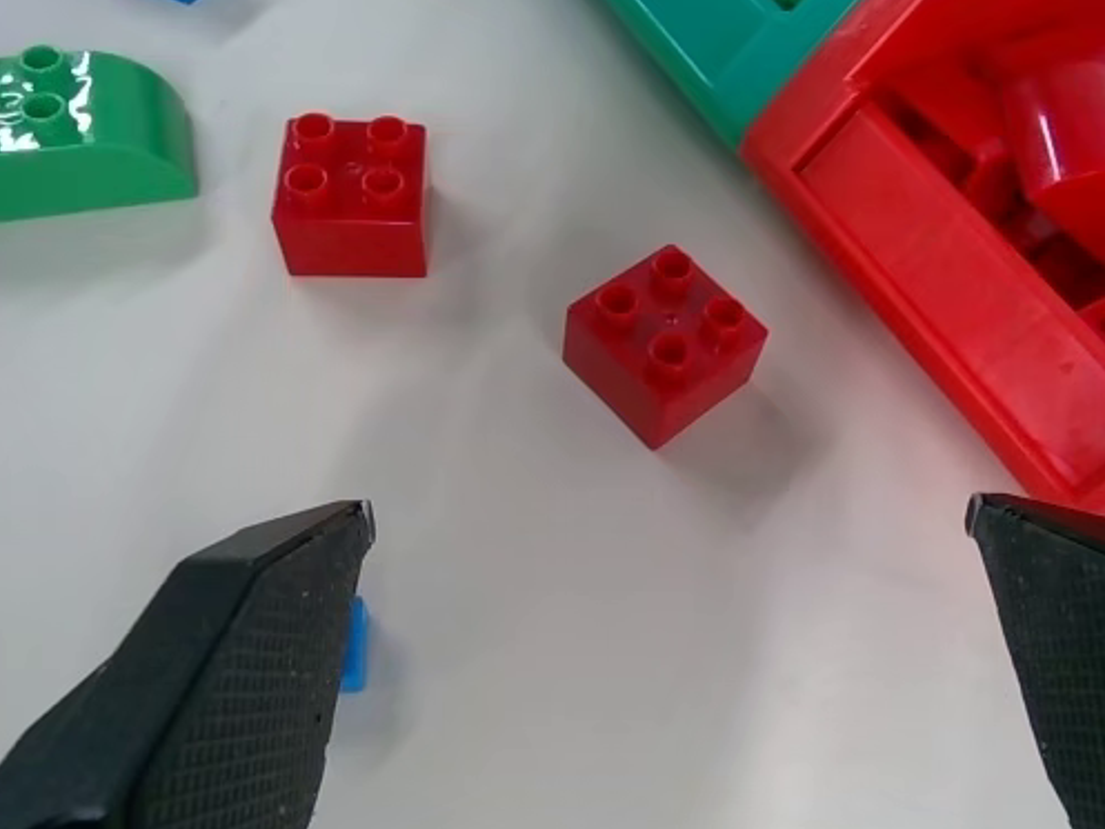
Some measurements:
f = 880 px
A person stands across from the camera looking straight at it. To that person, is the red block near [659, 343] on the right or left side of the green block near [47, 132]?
Left.
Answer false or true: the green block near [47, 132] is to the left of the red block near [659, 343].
True.
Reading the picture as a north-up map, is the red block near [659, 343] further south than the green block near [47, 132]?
Yes.
